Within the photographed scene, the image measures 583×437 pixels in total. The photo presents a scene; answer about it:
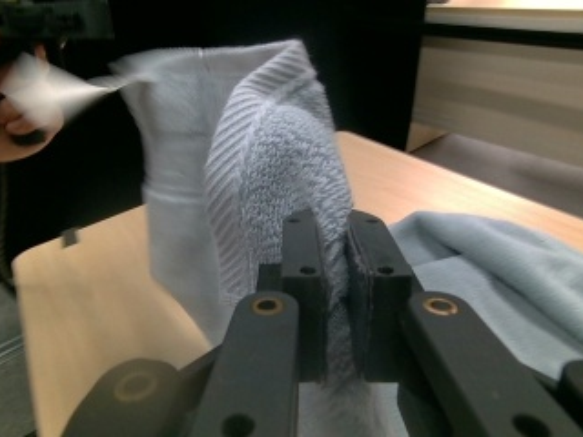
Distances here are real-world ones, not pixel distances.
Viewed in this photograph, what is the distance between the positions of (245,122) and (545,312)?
13.55 inches

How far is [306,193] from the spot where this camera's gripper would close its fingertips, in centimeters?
1.9

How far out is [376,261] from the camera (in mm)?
85

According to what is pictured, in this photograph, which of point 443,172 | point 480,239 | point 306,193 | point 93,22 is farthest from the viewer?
point 443,172

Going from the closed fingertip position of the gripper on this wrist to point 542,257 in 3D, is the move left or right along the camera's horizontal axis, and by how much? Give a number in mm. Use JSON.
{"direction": "right", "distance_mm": 228}

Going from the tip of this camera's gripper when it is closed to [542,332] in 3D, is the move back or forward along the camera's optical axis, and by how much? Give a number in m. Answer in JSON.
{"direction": "forward", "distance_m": 0.228}

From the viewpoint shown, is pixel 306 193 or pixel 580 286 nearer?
pixel 306 193

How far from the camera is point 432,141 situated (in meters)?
2.177

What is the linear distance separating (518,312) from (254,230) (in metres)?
0.336

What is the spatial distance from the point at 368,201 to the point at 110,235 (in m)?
0.375

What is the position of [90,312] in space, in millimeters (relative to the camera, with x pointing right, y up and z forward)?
(-224, -105, 441)

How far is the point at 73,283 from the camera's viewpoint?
1.599ft

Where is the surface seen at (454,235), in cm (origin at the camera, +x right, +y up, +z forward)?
(17.2, -1.8, 41.7)

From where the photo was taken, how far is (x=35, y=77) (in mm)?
306

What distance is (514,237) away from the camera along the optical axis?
0.400 metres

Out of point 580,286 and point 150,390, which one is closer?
point 150,390

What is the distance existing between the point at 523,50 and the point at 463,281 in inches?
51.24

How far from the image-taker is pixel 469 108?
1570 millimetres

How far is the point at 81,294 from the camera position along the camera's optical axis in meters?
0.468

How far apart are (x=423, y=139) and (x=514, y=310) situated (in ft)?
6.262

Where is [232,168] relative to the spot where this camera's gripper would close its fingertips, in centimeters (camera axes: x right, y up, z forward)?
(-2.8, 2.2, 1.3)

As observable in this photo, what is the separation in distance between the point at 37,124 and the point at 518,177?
190.4 cm

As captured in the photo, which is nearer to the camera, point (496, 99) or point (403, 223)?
point (403, 223)

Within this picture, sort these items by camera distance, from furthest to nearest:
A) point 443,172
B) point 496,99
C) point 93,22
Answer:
point 496,99, point 443,172, point 93,22

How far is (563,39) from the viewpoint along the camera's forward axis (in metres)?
0.929

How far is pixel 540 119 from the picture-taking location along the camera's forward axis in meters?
1.387

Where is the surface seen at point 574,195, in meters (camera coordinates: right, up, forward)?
(1.166, 0.094, 1.608)
